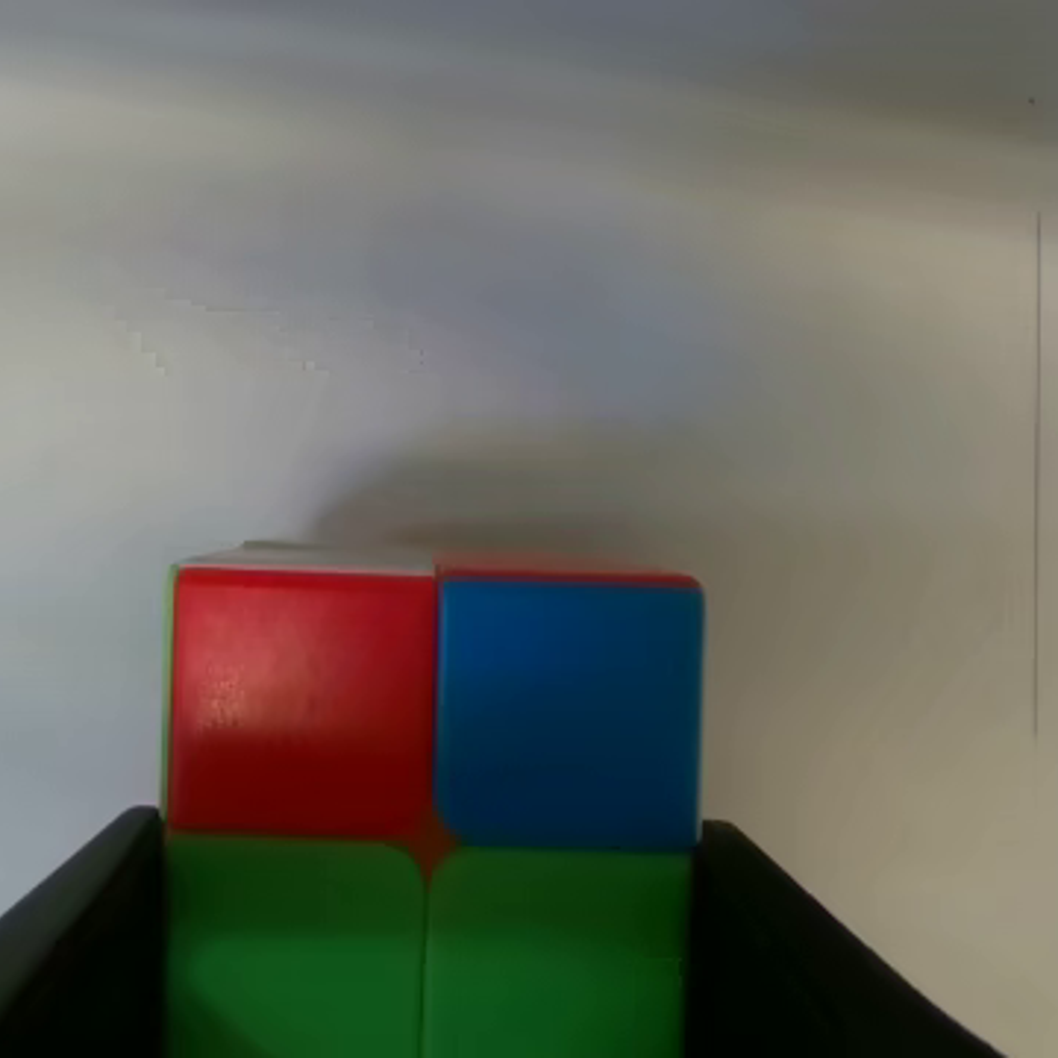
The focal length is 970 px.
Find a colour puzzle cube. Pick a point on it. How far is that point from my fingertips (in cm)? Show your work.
Where the fingertips would meet: at (429, 834), depth ≈ 9.9 cm
Colour puzzle cube: at (436, 724), depth ≈ 8.7 cm
Ahead = object depth − fingertip depth = 8.7 − 9.9 = -1.2 cm
Right of the fingertips ≈ 0.1 cm
Down from the fingertips ≈ -1.4 cm
Total distance = √(ahead² + right² + down²) = √((-1.2)² + 0.1² + (-1.4)²) = 1.8 cm
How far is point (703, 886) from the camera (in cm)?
8.8
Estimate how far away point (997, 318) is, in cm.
17.5
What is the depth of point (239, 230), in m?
0.17
